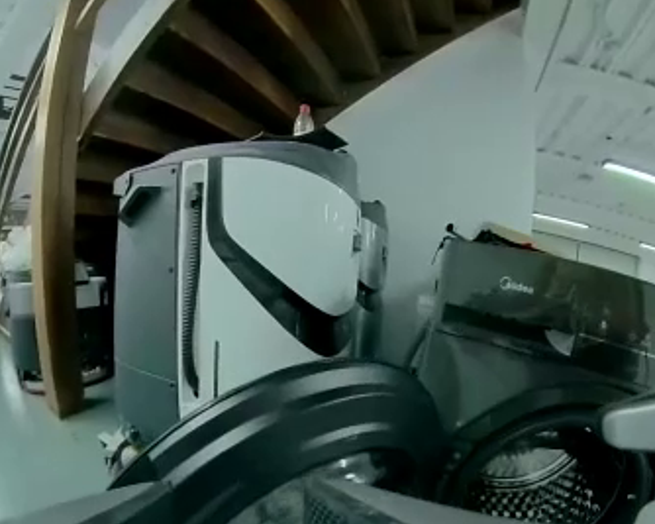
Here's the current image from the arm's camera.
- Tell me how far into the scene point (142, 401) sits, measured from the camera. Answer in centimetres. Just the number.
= 69.1
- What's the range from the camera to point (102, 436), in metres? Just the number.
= 0.781
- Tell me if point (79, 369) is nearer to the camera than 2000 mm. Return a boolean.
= True
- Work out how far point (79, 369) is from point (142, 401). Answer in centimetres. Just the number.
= 71.7
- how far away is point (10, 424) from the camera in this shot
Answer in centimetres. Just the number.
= 75.8
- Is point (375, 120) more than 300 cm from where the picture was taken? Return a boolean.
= False
